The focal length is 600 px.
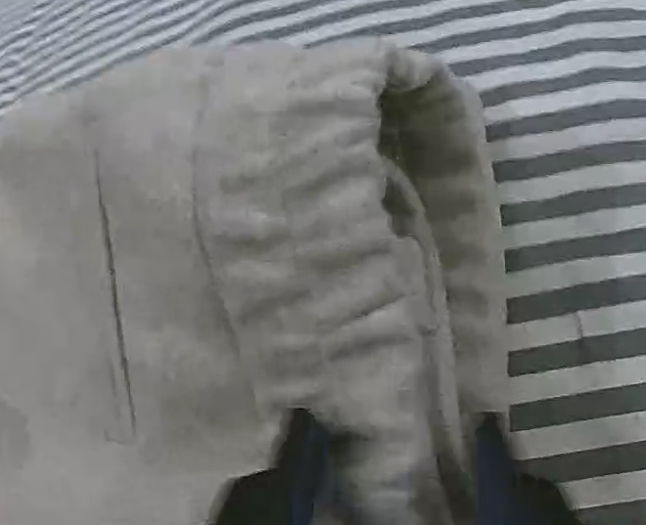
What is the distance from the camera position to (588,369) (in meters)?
0.161

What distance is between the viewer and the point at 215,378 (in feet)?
0.525

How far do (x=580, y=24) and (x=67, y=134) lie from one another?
204 mm

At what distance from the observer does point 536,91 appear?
0.212 metres

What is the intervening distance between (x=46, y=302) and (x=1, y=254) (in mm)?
36

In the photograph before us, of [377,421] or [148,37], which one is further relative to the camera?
[148,37]

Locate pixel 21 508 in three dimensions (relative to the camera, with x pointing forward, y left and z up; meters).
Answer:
(0.187, 0.112, -0.087)

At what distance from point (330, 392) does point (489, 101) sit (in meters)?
0.142

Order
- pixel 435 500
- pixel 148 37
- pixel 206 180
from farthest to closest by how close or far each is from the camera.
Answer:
1. pixel 148 37
2. pixel 206 180
3. pixel 435 500

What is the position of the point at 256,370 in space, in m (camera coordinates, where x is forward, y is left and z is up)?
(0.139, 0.016, -0.025)

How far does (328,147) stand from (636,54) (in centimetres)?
14.8

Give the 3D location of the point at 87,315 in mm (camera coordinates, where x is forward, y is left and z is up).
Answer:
(188, 78, -17)

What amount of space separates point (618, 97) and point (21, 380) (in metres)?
0.246

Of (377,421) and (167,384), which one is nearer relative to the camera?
(377,421)

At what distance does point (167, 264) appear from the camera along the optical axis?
0.168m

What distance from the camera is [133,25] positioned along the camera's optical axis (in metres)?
0.362

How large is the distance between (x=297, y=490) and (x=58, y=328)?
5.37 inches

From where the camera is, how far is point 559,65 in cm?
21.3

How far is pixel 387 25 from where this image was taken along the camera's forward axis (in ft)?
0.855

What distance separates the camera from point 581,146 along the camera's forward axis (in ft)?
0.637

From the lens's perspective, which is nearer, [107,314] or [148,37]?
[107,314]

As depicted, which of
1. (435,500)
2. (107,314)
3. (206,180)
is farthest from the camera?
(107,314)

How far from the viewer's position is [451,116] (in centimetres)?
16.6
